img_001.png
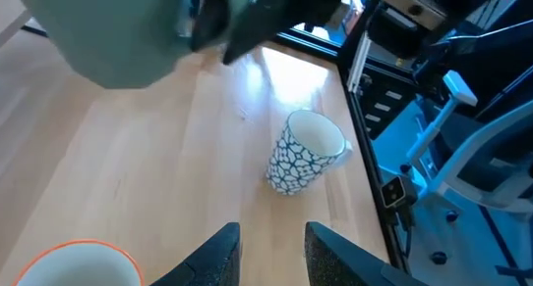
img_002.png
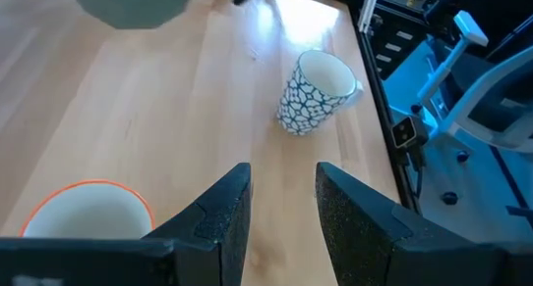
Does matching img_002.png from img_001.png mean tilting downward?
Yes.

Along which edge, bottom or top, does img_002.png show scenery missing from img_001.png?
Bottom.

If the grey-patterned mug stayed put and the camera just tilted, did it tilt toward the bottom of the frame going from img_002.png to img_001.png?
No.

